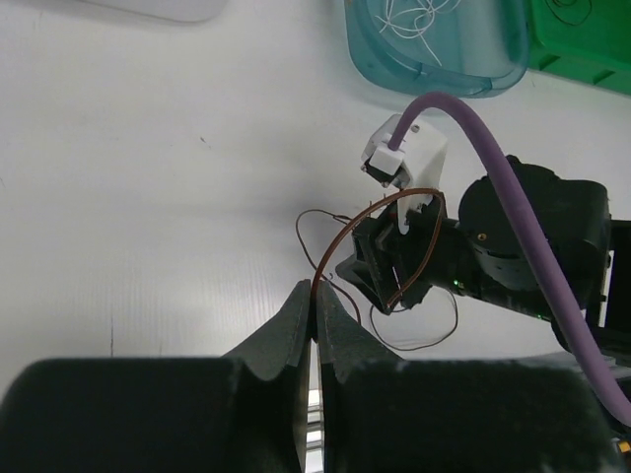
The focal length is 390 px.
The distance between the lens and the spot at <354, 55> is 479 millimetres.
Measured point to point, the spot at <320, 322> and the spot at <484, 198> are 154 millimetres apart.
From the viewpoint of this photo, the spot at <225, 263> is 400 millimetres away.
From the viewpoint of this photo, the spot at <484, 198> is 217 millimetres away.
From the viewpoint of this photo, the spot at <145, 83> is 408 millimetres away.
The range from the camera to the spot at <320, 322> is 103 millimetres.
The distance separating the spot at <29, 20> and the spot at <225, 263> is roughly 310 millimetres.
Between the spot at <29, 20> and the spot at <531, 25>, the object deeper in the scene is the spot at <531, 25>.
